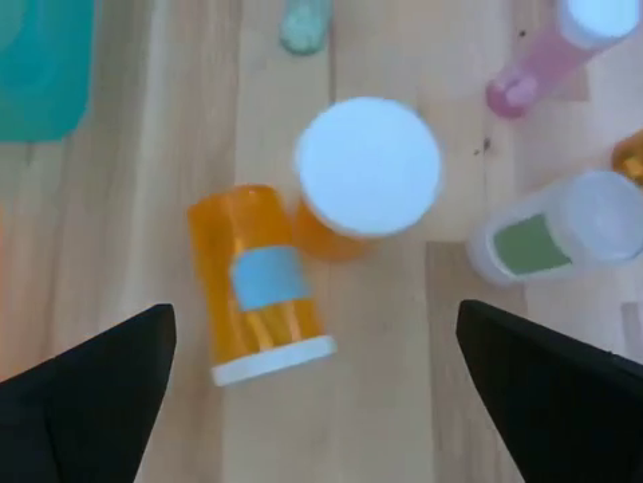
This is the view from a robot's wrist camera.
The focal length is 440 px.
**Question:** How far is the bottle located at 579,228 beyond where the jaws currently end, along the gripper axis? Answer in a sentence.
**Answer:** The bottle located at 579,228 is 3.6 centimeters ahead.

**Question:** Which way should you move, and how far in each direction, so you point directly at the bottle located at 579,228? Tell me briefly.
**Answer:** 8.8 centimeters right and 1.3 centimeters up.

